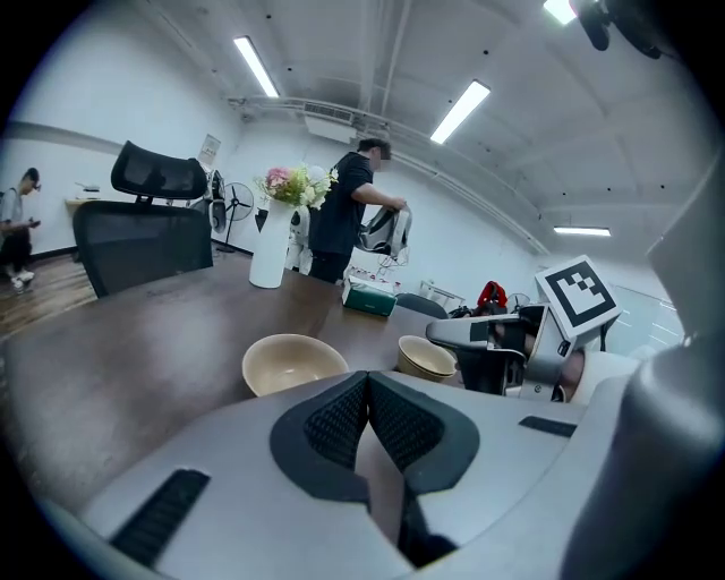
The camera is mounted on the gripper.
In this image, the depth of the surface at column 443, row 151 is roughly 264 cm.
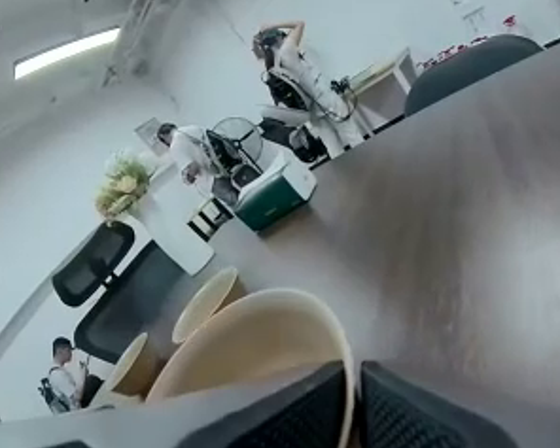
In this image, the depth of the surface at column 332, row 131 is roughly 232 cm.
